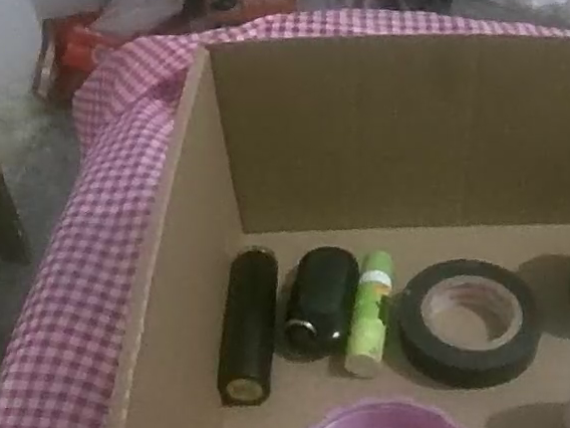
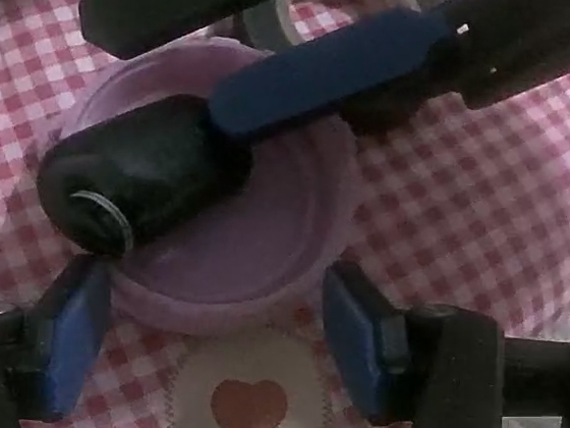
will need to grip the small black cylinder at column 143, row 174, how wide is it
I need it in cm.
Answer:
2.8 cm
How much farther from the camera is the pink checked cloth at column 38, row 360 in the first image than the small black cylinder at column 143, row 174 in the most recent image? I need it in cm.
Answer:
17.7 cm
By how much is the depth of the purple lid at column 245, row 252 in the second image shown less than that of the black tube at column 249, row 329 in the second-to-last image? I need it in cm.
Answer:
15.7 cm
